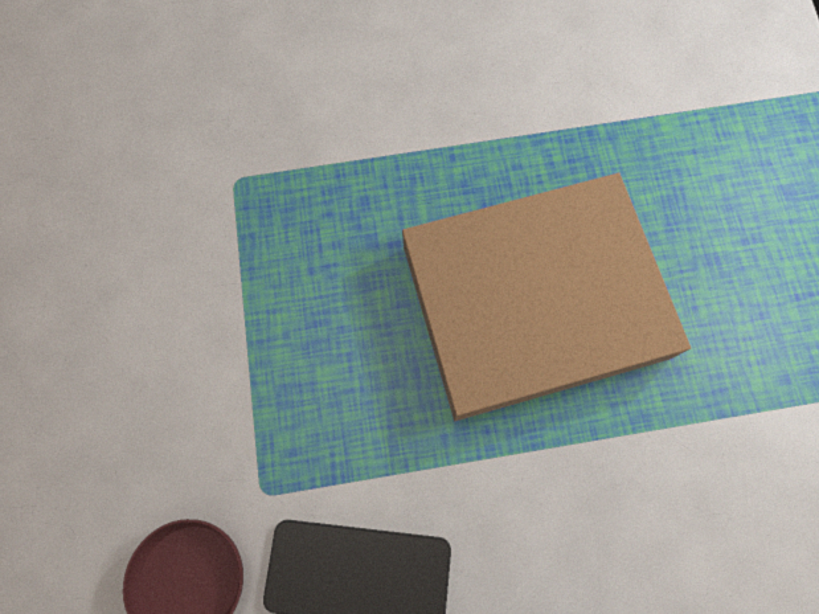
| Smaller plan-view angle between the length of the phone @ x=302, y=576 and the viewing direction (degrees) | 79 |
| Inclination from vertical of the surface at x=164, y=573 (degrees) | 90 |
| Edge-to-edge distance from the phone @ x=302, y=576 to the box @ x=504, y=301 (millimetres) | 99 |
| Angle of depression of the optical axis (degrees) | 74 |
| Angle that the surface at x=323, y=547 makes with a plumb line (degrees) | 90 |
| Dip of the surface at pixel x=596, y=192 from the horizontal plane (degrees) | 0 |
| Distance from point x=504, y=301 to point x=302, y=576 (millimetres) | 289 |
